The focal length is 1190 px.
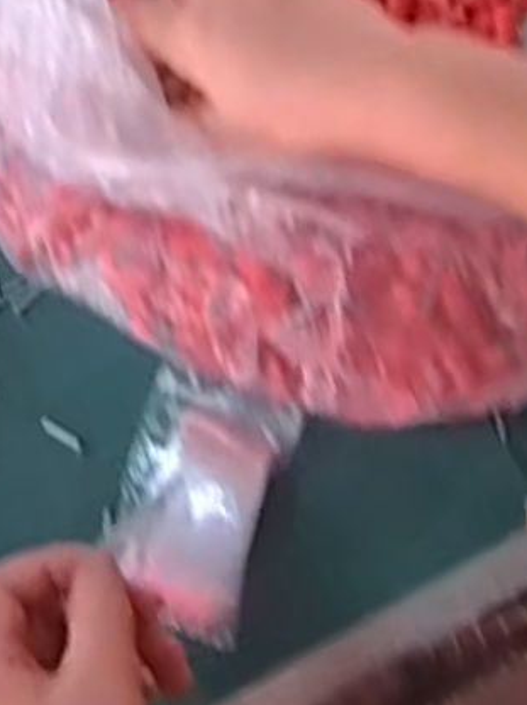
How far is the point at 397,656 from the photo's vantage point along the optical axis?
0.514m

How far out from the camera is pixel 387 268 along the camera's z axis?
481 millimetres

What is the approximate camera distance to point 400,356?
19.78 inches

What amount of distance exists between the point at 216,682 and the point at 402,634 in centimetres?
8.3

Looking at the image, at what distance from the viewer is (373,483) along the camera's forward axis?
1.759 feet

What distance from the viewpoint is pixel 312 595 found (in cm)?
53.7

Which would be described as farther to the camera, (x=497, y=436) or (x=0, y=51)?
(x=497, y=436)

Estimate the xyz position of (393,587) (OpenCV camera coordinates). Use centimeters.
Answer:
(5.6, 10.1, 53.9)

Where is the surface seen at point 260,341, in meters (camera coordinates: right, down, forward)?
(-0.002, -0.005, 0.506)

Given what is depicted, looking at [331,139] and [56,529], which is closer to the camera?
[331,139]

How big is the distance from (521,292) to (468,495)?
0.093 m

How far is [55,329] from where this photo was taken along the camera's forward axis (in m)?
0.542

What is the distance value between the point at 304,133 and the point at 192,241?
0.252ft

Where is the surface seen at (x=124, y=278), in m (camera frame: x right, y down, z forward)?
(-0.060, -0.032, 0.513)

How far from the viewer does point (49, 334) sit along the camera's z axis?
541 mm

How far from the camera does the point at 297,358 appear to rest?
51.3cm

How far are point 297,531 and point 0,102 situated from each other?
227mm

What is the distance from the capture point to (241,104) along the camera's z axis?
473mm

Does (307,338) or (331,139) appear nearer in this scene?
(331,139)

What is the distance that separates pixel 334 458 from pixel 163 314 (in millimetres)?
99

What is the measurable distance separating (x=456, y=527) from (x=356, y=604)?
5.5 centimetres
